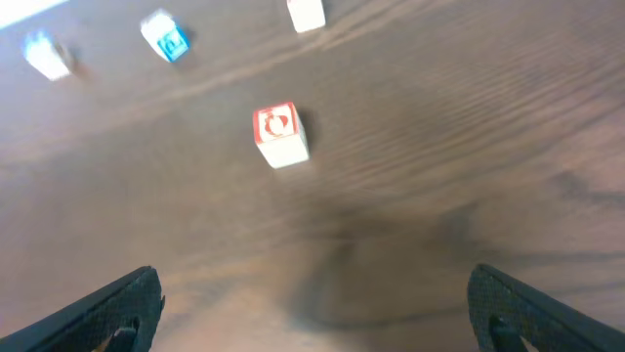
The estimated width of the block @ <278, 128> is 3.3 cm.
